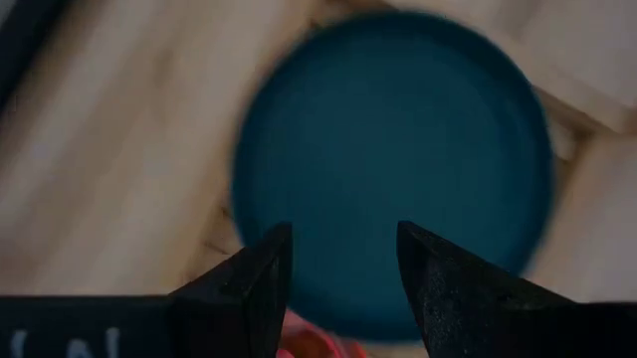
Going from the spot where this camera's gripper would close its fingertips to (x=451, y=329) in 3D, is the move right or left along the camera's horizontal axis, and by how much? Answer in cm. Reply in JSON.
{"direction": "right", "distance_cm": 2.0}

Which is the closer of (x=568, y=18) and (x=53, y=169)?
(x=53, y=169)

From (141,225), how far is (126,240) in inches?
0.58

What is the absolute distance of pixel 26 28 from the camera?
0.20 meters

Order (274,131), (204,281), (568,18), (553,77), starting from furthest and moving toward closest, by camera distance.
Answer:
(568,18) → (553,77) → (274,131) → (204,281)

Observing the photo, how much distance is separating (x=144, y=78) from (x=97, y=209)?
0.10m

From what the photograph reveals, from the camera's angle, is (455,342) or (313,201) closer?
(455,342)

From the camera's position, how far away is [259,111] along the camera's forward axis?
0.620 feet

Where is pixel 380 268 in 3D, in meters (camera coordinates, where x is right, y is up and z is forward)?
(0.040, -0.057, 0.213)

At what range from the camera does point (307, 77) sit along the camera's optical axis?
198 millimetres

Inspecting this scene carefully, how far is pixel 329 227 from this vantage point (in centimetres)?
21.1

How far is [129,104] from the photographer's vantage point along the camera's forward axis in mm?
219

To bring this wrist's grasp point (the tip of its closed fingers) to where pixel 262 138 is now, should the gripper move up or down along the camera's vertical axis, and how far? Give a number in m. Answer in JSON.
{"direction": "up", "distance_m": 0.045}

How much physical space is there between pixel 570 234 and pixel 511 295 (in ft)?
0.83

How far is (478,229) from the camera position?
21.9cm

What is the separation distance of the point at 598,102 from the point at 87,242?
0.37 metres

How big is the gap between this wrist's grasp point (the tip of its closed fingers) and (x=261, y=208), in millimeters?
99

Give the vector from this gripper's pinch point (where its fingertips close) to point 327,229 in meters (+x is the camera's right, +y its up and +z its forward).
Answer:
(-0.005, -0.012, 0.102)

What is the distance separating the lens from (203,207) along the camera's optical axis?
0.22 metres

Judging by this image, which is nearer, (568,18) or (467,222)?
(467,222)

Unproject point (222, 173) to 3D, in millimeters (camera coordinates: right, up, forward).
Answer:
(-68, 6, 222)

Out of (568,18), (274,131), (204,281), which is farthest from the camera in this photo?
(568,18)

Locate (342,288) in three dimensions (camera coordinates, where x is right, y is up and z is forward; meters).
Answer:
(0.014, -0.069, 0.207)

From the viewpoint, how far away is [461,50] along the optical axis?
20.3 centimetres

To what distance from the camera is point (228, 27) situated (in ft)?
0.73

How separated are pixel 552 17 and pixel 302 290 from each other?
0.27 m

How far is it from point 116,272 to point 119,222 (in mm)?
36
